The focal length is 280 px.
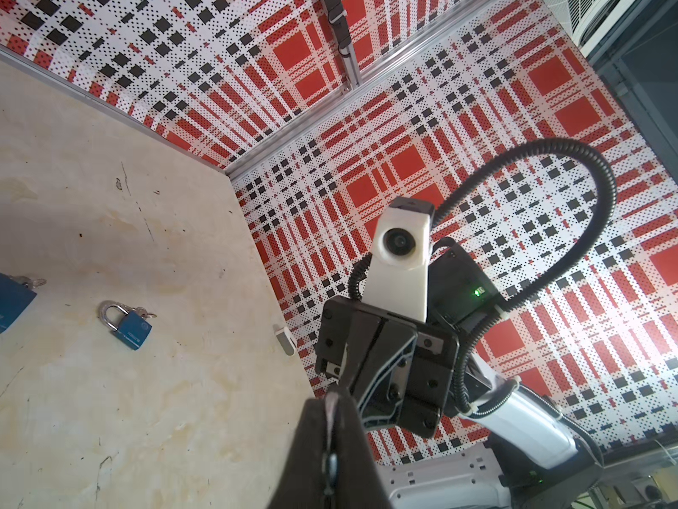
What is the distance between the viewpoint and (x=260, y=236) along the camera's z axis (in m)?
0.879

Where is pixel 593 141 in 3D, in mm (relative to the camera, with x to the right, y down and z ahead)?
(586, -244, 681)

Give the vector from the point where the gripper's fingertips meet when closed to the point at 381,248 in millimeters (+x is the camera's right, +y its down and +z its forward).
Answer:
(32, -54, 98)

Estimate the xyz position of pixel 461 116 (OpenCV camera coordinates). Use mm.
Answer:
(316, -334, 754)

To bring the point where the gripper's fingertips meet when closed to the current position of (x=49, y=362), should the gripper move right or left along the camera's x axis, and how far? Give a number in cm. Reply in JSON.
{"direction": "left", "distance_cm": 28.9}

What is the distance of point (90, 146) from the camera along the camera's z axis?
43.8cm

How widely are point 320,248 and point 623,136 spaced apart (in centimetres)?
75.2

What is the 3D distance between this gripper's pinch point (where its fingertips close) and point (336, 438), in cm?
2.1

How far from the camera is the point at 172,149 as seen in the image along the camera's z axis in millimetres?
638

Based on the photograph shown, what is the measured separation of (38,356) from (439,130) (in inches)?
33.40

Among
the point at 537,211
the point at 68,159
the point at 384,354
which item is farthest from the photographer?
the point at 537,211

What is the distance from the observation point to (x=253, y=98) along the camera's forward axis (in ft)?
2.317

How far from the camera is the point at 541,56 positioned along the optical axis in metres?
0.716

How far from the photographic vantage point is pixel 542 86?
71.3cm

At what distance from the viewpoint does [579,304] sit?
2.209ft

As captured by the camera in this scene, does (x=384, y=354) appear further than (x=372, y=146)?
No

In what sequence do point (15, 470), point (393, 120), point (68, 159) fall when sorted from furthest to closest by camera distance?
point (393, 120) → point (68, 159) → point (15, 470)

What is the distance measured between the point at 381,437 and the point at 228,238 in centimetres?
62.9

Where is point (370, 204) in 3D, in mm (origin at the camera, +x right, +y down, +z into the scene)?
(88, -130, 800)

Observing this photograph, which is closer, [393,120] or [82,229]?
[82,229]

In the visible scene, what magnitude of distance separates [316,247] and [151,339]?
1.644ft

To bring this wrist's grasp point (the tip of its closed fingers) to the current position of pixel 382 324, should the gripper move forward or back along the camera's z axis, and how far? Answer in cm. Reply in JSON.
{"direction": "forward", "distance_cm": 11.0}

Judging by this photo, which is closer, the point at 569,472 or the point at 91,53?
the point at 569,472

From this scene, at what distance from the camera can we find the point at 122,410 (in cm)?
32.2

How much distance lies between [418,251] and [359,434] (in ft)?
0.419

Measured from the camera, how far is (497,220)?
0.722 metres

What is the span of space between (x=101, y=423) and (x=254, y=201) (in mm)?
676
